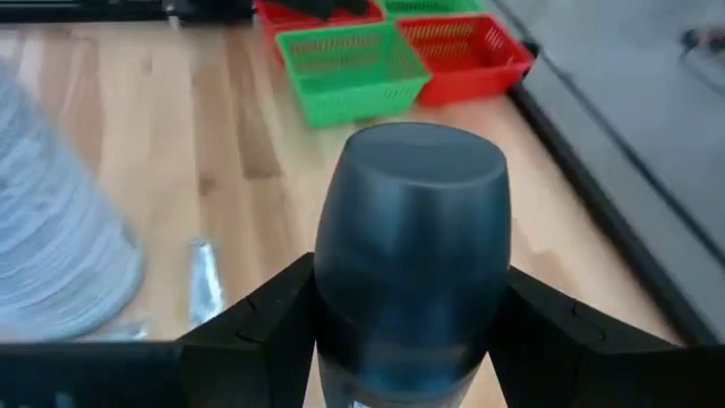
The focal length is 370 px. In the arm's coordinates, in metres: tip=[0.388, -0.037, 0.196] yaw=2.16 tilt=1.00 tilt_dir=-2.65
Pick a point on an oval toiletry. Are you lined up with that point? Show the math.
Oval toiletry: pixel (410, 255)
Spot straight below the gripper: (398, 268)
Gap right in the picture ≈ -0.008 m (as if seen from straight overhead; perspective puts the point's pixel right of the landing spot)
Gap up in the picture ≈ -0.017 m (as if seen from straight overhead; perspective puts the point's pixel above the landing spot)
Picture right, in the arm's axes = (cos(yaw), sin(yaw)) = (cos(2.16), sin(2.16)) = (-0.556, 0.831)
Picture up, in the arm's axes = (-sin(yaw), cos(yaw)) = (-0.831, -0.556)
Move = gap right × picture right + gap up × picture up = -0.008 × (-0.556, 0.831) + (-0.017) × (-0.831, -0.556) = (0.019, 0.003) m
Goal = tip + move = (0.388, -0.037) + (0.019, 0.003) = (0.407, -0.034) m
Length of the move = √(0.019² + 0.003²) = 0.019 m
Lined up (within 0.02 m)? 0.019 < 0.02, so yes
